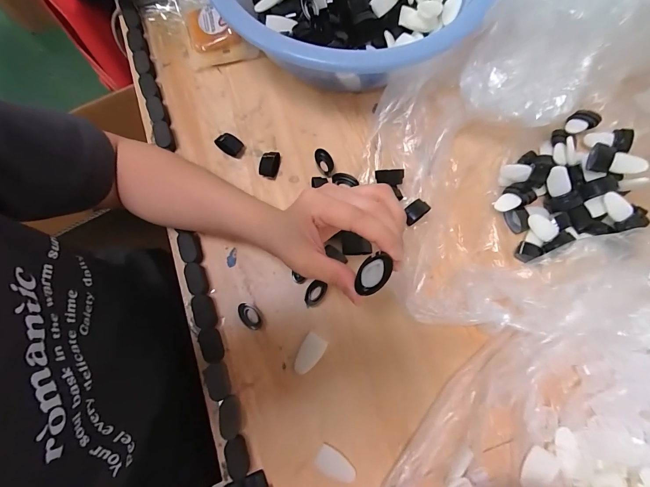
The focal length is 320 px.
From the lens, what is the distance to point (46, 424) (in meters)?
0.212

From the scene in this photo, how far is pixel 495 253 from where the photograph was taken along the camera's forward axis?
14.79 inches

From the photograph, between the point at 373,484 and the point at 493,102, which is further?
the point at 493,102

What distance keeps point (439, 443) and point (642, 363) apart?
0.223 m

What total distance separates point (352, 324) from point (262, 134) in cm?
26.7

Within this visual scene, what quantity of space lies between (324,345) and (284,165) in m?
0.224

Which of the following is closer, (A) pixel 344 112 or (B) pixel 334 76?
(B) pixel 334 76

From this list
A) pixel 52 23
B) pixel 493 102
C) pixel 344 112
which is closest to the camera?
pixel 493 102

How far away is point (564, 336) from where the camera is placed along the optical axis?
1.059 ft

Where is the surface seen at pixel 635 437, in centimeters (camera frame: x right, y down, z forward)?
(30.2, 18.9, 31.2)

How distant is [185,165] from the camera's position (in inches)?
13.34

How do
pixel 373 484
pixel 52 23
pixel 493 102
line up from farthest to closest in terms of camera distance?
pixel 52 23 → pixel 493 102 → pixel 373 484

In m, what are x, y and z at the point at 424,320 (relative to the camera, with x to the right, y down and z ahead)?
(0.109, 0.084, 0.349)

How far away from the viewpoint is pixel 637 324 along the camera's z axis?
12.02 inches

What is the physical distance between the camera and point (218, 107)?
43.0 cm

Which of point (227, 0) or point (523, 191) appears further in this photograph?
point (523, 191)

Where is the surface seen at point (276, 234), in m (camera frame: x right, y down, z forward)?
(-0.041, -0.007, 0.272)

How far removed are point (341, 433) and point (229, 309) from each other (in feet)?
0.587

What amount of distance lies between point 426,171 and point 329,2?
10.90 inches

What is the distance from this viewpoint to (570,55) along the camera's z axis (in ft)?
1.092

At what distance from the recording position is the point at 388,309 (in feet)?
1.161

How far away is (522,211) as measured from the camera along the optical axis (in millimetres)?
382

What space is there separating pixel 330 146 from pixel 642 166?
35.9 centimetres
